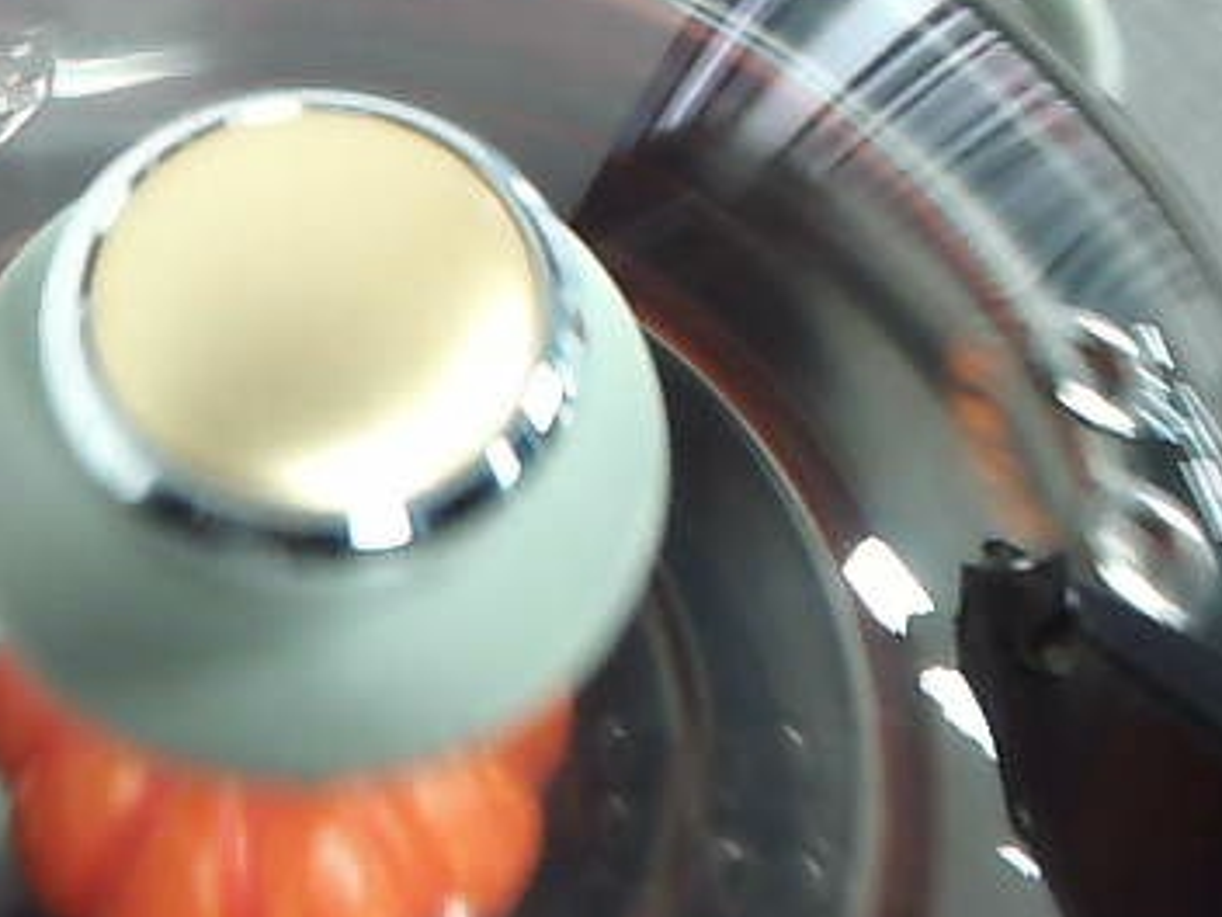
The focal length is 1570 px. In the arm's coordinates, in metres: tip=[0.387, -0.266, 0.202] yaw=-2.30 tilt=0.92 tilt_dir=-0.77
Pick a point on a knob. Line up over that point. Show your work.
Knob: pixel (307, 390)
Going straight down, the gripper lands at: (429, 660)
Error right in the image ≈ -0.011 m
Error up in the image ≈ 0.017 m
Image right, in the arm's axes = (cos(yaw), sin(yaw)) = (cos(-2.30), sin(-2.30)) = (-0.666, -0.746)
Image up, in the arm's axes = (-sin(yaw), cos(yaw)) = (0.746, -0.666)
Move = error right × image right + error up × image up = -0.011 × (-0.666, -0.746) + 0.017 × (0.746, -0.666) = (0.020, -0.003) m
Target = tip + move = (0.387, -0.266) + (0.020, -0.003) = (0.407, -0.269) m
Distance to move = √(0.020² + (-0.003)²) = 0.02022 m
Lined up before the move (within 0.02 m)? 0.02022 ≥ 0.02, so no
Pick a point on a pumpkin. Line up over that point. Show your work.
Pumpkin: pixel (262, 877)
Going straight down, the gripper lands at: (429, 660)
Error right in the image ≈ -0.018 m
Error up in the image ≈ -0.004 m
Image right, in the arm's axes = (cos(yaw), sin(yaw)) = (cos(-2.30), sin(-2.30)) = (-0.666, -0.746)
Image up, in the arm's axes = (-sin(yaw), cos(yaw)) = (0.746, -0.666)
Move = error right × image right + error up × image up = -0.018 × (-0.666, -0.746) + (-0.004) × (0.746, -0.666) = (0.009, 0.016) m
Target = tip + move = (0.387, -0.266) + (0.009, 0.016) = (0.396, -0.250) m
Distance to move = √(0.009² + 0.016²) = 0.018 m
Lined up before the move (within 0.02 m)? 0.018 < 0.02, so yes
